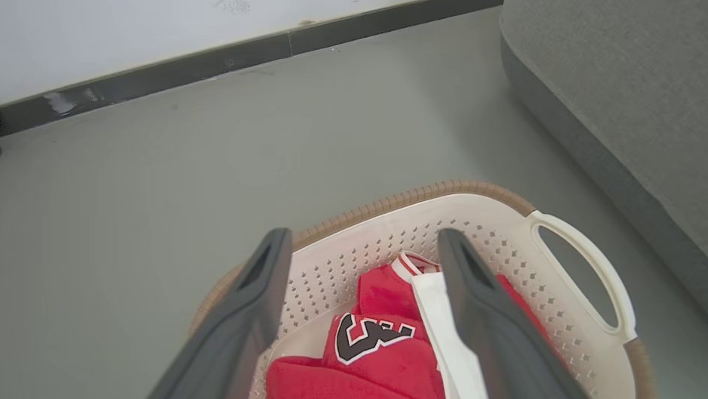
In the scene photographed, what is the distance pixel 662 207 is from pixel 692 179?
0.163ft

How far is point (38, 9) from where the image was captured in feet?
1.561

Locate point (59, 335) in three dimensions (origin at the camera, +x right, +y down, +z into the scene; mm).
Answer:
(-331, 153, 411)

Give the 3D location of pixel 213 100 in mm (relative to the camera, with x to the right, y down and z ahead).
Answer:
(-225, -159, 610)

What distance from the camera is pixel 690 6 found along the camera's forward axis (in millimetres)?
281

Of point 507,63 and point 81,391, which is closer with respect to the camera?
point 81,391

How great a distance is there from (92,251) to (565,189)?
64.0 cm

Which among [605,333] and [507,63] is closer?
[605,333]

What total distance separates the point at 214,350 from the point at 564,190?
0.552 m

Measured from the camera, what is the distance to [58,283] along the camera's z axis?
17.47 inches

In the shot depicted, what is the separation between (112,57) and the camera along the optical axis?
558 millimetres

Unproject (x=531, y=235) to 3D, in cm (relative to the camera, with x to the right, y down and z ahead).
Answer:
(15.2, 3.1, 30.4)

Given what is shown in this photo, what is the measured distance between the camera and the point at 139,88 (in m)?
0.605

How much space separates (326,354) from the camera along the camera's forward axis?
33.2 centimetres

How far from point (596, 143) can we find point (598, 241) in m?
0.140

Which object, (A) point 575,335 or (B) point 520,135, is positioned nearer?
(A) point 575,335

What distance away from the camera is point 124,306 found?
43.0 cm

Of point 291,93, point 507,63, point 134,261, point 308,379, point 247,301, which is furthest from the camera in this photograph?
point 291,93

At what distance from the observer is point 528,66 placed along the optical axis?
47.1 centimetres

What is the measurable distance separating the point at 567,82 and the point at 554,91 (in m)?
0.026

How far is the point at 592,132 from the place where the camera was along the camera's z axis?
1.349 feet

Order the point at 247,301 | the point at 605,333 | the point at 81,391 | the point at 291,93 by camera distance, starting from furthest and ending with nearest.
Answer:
the point at 291,93 → the point at 81,391 → the point at 605,333 → the point at 247,301

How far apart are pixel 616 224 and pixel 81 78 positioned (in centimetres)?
80.0
